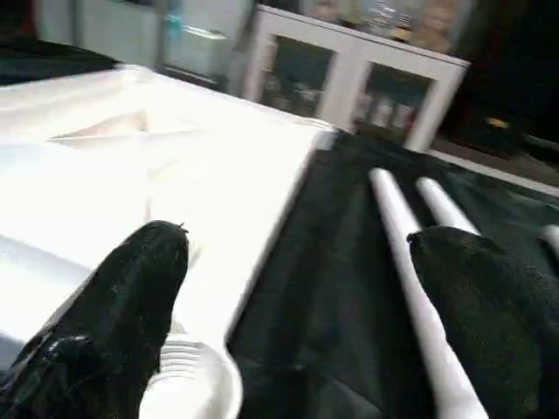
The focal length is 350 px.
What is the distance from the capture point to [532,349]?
63 millimetres

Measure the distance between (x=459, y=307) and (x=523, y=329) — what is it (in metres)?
0.015

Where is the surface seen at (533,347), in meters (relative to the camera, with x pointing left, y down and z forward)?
(-0.047, 0.025, 0.063)

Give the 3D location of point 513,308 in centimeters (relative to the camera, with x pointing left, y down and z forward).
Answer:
(-4.6, 1.9, 6.8)

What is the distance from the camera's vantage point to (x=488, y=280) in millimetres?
73

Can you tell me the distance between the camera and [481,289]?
0.074 metres

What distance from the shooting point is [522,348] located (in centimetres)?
6.5

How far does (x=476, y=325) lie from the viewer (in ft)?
0.248

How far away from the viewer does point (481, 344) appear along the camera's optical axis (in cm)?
7.4

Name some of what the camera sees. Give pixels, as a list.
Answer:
- round corner socket (188, 384)

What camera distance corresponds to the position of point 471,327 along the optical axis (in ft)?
0.252

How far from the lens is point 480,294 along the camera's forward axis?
0.074 meters
